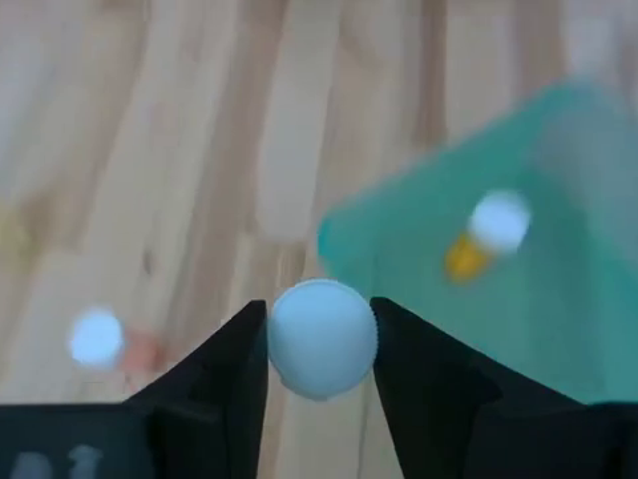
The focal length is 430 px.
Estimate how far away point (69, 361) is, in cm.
26.3
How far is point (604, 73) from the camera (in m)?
0.32
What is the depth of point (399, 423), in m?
0.09
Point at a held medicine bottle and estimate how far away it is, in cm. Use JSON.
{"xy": [323, 338], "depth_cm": 10.0}
